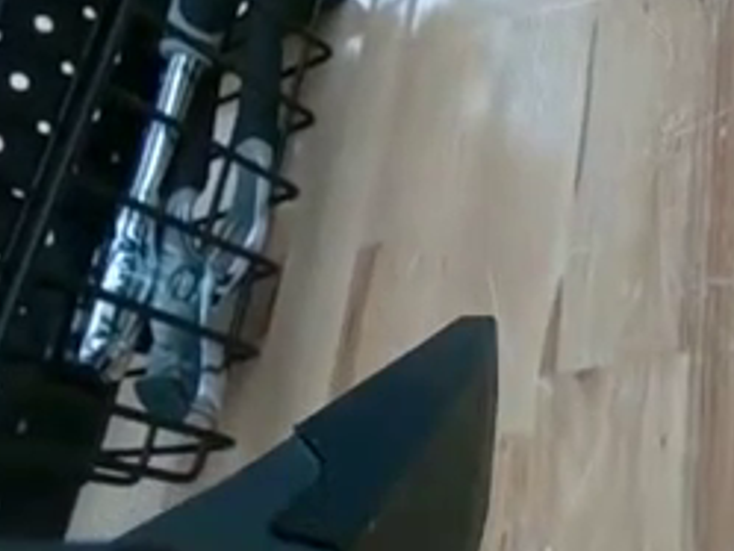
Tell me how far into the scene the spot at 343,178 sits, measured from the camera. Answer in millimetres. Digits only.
338

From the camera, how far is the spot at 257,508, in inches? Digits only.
2.7

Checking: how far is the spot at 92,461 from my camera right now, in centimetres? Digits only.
32.0

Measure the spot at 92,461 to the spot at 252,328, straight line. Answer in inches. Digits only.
2.4

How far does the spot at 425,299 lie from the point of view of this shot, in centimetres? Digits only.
27.4

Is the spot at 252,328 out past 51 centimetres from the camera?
No.

